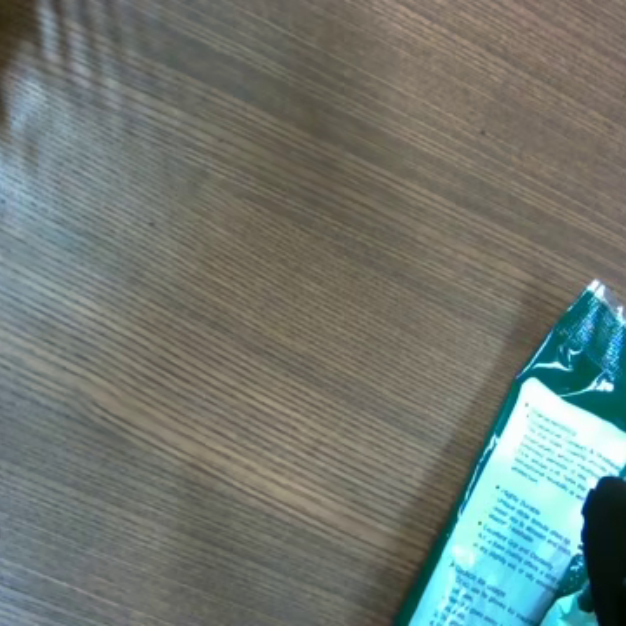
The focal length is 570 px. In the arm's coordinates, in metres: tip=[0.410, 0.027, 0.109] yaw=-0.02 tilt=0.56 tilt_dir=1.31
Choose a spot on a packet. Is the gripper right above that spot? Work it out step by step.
Packet: pixel (619, 409)
Spot straight below the gripper: (241, 429)
Gap right in the picture ≈ 0.154 m
Gap up in the picture ≈ 0.008 m
Picture right, in the arm's axes = (cos(yaw), sin(yaw)) = (cos(-0.02), sin(-0.02)) = (1.000, -0.020)
Picture up, in the arm's axes = (-sin(yaw), cos(yaw)) = (0.020, 1.000)
Move = gap right × picture right + gap up × picture up = 0.154 × (1.000, -0.020) + 0.008 × (0.020, 1.000) = (0.154, 0.005) m
New position = tip + move = (0.410, 0.027) + (0.154, 0.005) = (0.564, 0.032) m
Distance to move = √(0.154² + 0.005²) = 0.154 m
Lined up (within 0.02 m)? 0.154 ≥ 0.02, so no
